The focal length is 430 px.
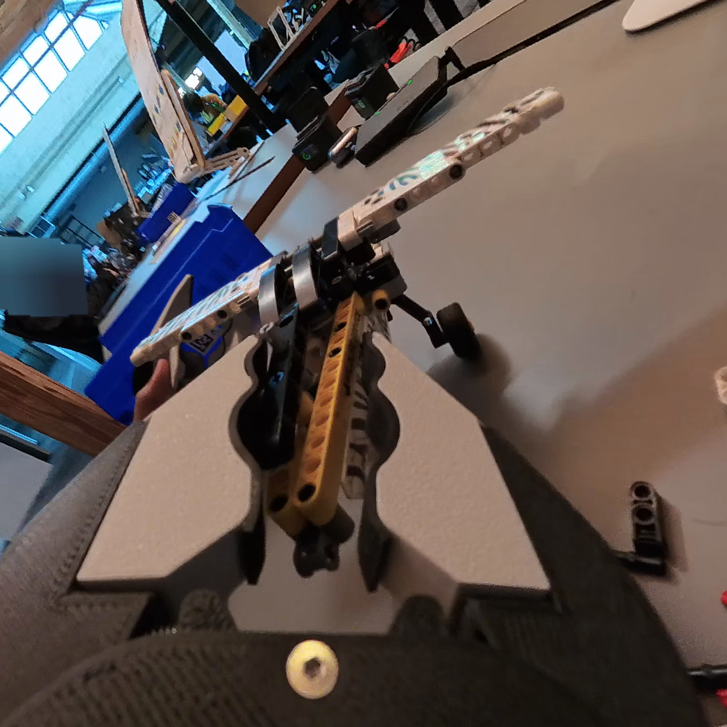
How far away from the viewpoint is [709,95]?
256mm

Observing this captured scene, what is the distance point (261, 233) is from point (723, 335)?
68.8 centimetres

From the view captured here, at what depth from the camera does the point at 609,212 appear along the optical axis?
252 millimetres

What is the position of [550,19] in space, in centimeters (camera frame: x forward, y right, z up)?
(45.2, 17.7, 33.5)

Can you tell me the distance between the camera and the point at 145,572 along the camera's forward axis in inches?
2.35

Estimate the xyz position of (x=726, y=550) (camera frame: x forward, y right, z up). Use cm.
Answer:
(14.1, 10.7, -5.7)

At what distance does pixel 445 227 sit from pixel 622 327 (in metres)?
0.181

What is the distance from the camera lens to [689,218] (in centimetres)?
21.9

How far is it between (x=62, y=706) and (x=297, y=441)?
7.9 cm

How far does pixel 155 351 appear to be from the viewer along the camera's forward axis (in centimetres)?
21.7

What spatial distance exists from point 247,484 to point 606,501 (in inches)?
5.76

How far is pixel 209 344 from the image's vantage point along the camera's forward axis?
24.4 cm

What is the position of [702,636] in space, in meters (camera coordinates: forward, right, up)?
(0.133, 0.095, -0.078)

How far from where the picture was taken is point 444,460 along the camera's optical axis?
0.282 feet

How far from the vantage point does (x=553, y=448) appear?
0.193 metres

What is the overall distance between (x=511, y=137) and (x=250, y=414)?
0.129m

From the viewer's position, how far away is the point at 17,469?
3.937 meters
